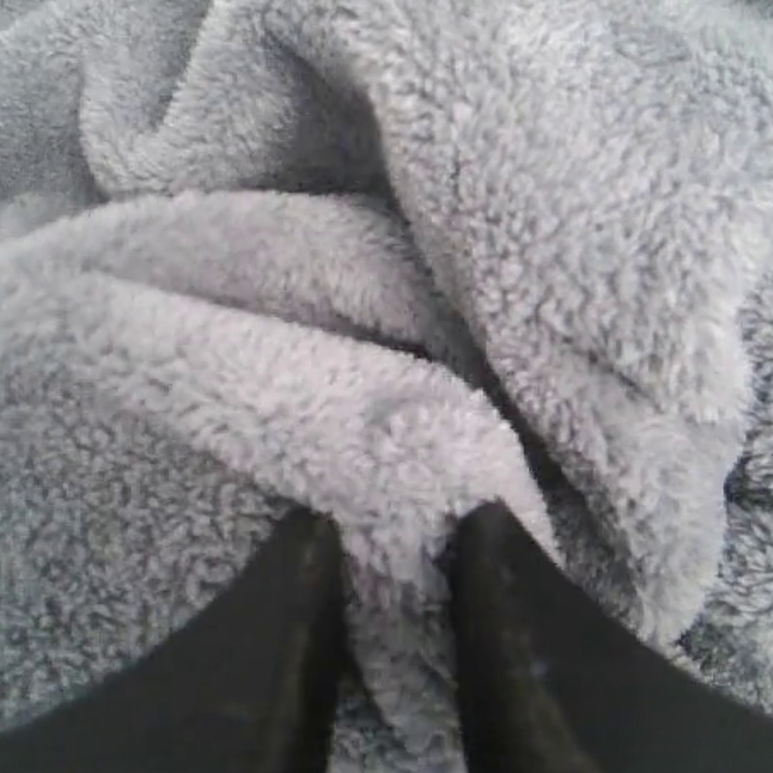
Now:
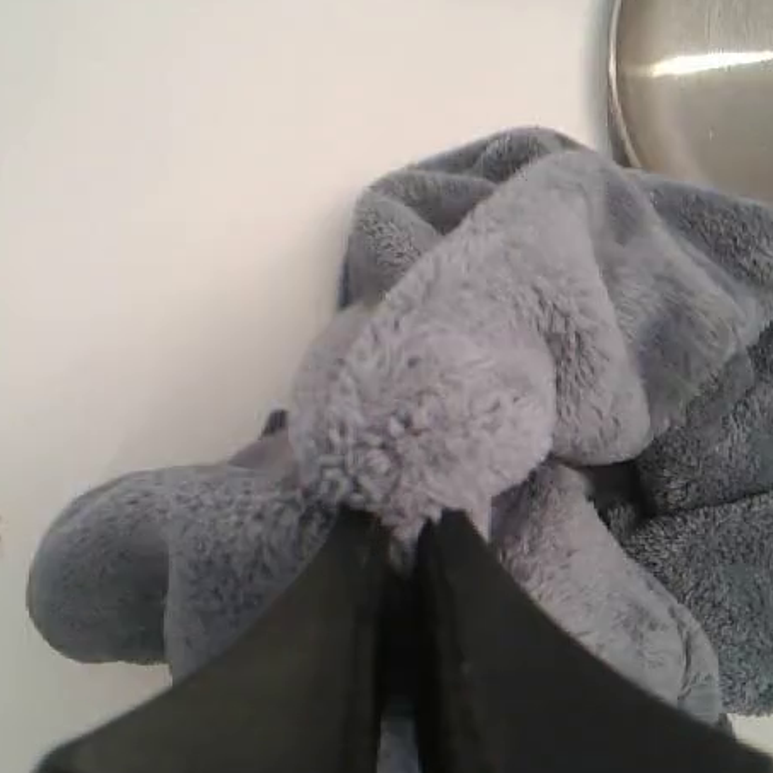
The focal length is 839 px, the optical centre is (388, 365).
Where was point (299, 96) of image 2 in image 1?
out of view
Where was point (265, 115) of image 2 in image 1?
out of view
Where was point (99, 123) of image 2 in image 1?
out of view
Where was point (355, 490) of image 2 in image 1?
moved
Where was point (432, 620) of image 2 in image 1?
on the gripper
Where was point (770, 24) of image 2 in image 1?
out of view
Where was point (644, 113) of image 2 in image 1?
out of view
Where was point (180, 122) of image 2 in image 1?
out of view
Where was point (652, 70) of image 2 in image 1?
out of view
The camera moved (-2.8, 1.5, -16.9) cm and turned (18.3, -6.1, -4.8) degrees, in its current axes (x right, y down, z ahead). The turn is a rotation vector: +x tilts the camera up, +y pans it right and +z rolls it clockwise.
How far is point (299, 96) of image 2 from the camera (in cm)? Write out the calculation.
Match in image 1: out of view, so can't triangulate
Depth by eye ~ 41.7 cm
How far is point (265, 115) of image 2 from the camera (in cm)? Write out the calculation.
Match in image 1: out of view, so can't triangulate
Depth by eye ~ 42.0 cm
